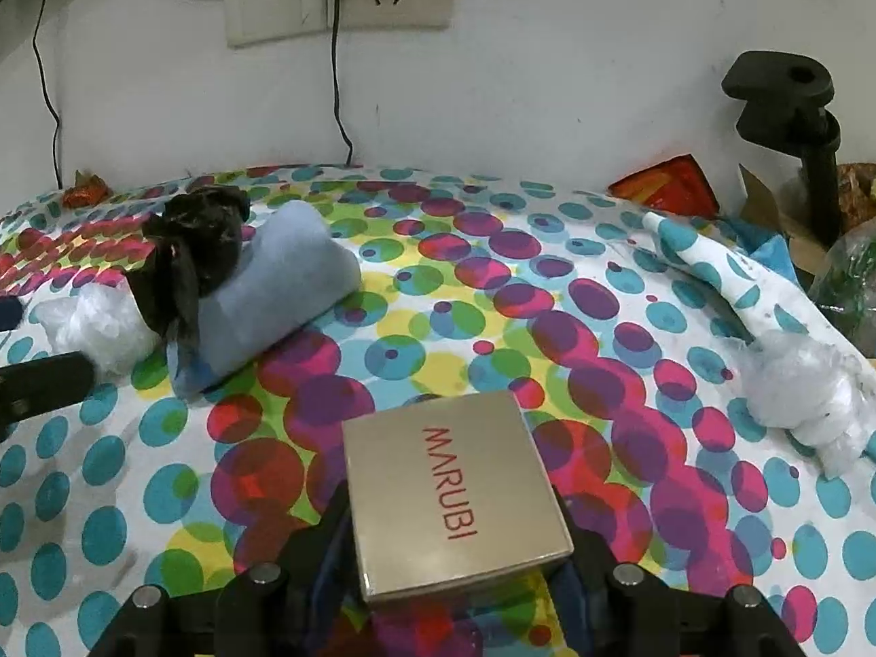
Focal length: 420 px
Question: Before I do anything, I need to know how wide the tan MARUBI box is. [cm] Round it.
Answer: roughly 4 centimeters

Question: So how far away from us is the tan MARUBI box in this picture in cm? Round it.
Answer: roughly 8 centimeters

Question: How far away does the blue cloth roll sit from the point where this was shot in cm? Round it.
Answer: roughly 15 centimeters

